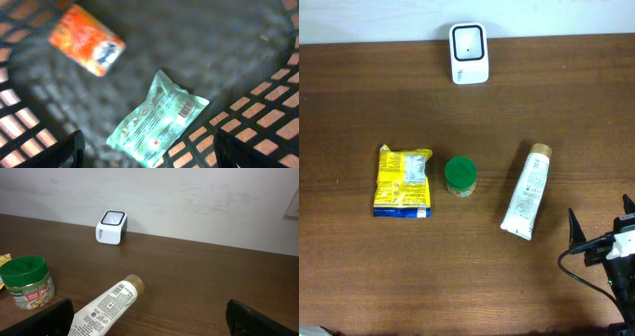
For this image, determine the depth of the orange packet at (87,39).
[A] 174mm
[B] 327mm
[C] 49mm
[D] 93mm
A

What's the z-distance of the spot at (146,91) from the camera?
[A] 219mm
[B] 48mm
[C] 102mm
[D] 467mm
A

I need the actual distance from the spot at (48,129) to the pale green packet at (156,121), not the on-screen one.
[A] 64mm
[B] 144mm
[C] 96mm
B

How far is the orange packet at (87,39) away from the spot at (290,23)?
[A] 192mm
[B] 275mm
B

